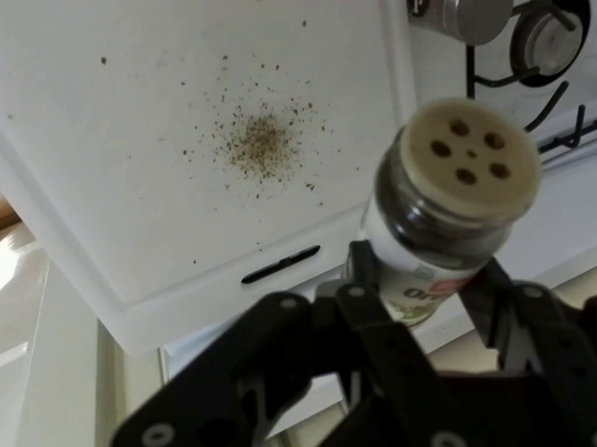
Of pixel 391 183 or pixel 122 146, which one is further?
pixel 122 146

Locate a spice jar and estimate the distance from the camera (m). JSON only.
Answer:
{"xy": [421, 274], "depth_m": 0.136}

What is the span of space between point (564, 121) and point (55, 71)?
478mm

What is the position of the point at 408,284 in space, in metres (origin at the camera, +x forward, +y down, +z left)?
(0.144, 0.020, -0.035)

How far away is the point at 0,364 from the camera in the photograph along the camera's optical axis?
82.4cm

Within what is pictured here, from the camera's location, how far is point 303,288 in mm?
427

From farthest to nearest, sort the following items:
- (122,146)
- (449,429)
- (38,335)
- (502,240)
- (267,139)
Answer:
(38,335)
(267,139)
(122,146)
(502,240)
(449,429)

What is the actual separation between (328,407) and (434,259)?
0.325 m

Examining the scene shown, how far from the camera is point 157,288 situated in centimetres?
36.2

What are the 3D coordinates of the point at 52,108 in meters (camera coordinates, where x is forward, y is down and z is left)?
(0.275, -0.067, 0.141)

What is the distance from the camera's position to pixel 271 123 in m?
0.325

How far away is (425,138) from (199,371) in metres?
0.080

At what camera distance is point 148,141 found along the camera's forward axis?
30.2 centimetres

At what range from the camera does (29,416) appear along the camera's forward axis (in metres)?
0.546

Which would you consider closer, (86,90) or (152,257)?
(86,90)

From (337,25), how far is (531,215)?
0.972 feet

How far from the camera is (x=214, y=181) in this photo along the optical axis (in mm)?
332

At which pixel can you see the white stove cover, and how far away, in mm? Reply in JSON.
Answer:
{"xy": [117, 155], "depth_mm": 300}

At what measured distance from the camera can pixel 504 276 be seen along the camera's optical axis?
0.136 meters
